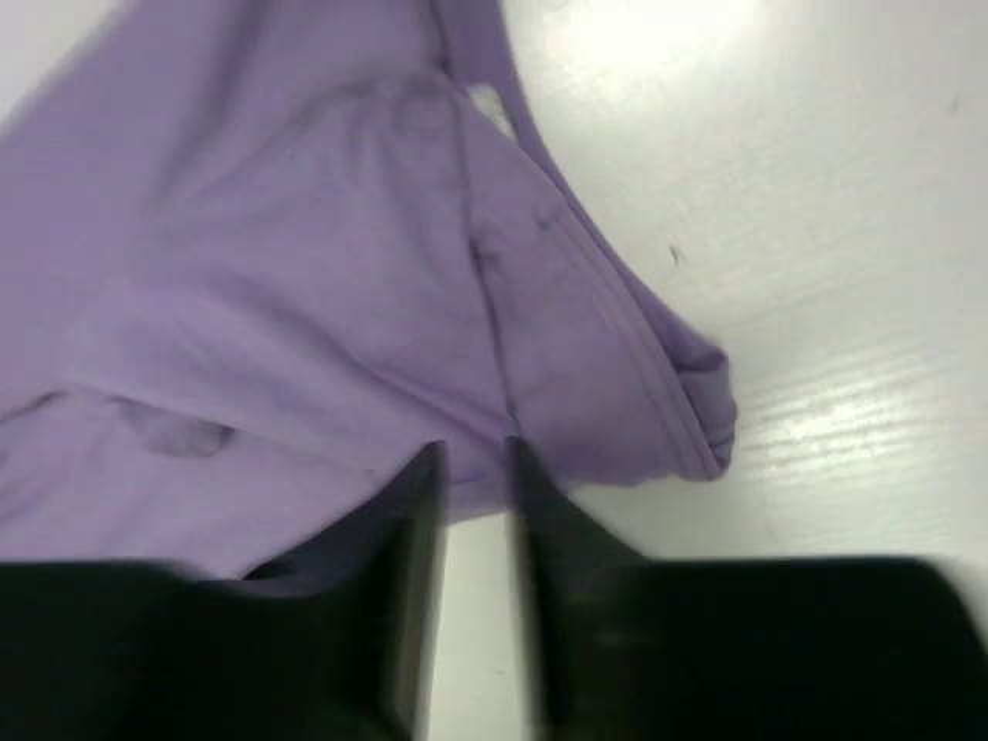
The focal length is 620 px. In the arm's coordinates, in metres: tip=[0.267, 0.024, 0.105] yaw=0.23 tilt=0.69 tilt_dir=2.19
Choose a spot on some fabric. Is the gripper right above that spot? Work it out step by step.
Fabric: pixel (286, 269)
Spot straight below the gripper: (543, 376)
Gap right in the image ≈ -0.100 m
Gap up in the image ≈ 0.037 m
Image right, in the arm's axes = (cos(yaw), sin(yaw)) = (cos(0.23), sin(0.23)) = (0.974, 0.228)
Image up, in the arm's axes = (-sin(yaw), cos(yaw)) = (-0.228, 0.974)
Move = gap right × image right + gap up × image up = -0.100 × (0.974, 0.228) + 0.037 × (-0.228, 0.974) = (-0.106, 0.013) m
Target = tip + move = (0.267, 0.024) + (-0.106, 0.013) = (0.161, 0.037) m
Length of the move = √((-0.106)² + 0.013²) = 0.107 m
Lined up (within 0.02 m)? 0.107 ≥ 0.02, so no
